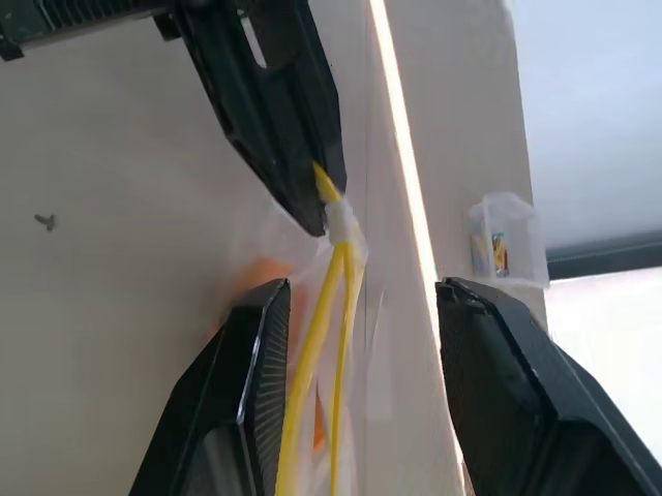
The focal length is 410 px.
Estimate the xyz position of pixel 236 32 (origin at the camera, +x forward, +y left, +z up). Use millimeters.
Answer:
(102, 22, 55)

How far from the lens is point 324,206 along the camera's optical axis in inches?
5.04

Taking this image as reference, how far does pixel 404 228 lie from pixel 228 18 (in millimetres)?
315

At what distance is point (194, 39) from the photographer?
0.330 ft

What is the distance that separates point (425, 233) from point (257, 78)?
0.336 m

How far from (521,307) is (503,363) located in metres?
0.015

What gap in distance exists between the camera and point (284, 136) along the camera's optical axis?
11.5 cm

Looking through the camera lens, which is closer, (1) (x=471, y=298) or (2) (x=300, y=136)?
(1) (x=471, y=298)

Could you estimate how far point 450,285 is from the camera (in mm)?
87

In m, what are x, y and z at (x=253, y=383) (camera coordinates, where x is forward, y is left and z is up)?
(0.063, 0.011, -0.021)

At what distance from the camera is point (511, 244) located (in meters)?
0.523

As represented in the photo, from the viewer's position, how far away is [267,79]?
0.109 m

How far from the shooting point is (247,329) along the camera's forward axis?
7.1cm

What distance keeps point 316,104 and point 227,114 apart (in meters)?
0.025

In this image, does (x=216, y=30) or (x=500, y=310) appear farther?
(x=216, y=30)

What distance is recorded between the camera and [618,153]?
824 millimetres

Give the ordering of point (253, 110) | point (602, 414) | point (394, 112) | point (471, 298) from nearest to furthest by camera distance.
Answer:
1. point (602, 414)
2. point (471, 298)
3. point (253, 110)
4. point (394, 112)

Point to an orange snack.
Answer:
(261, 281)
